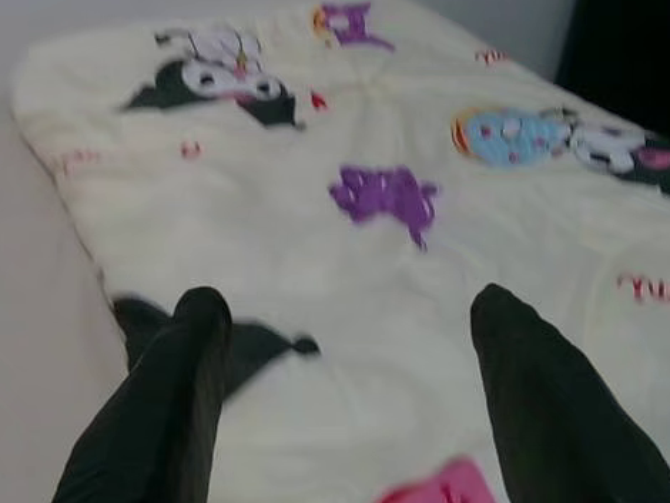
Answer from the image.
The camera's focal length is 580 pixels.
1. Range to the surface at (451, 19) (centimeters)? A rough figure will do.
~100 centimeters.
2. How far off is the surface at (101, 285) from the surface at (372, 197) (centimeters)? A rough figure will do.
~25 centimeters.
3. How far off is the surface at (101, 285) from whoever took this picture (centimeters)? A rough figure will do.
~48 centimeters.
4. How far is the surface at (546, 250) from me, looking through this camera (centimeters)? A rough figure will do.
~50 centimeters.
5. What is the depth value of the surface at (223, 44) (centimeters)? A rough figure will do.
~72 centimeters.
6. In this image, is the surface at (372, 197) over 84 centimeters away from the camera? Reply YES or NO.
NO.
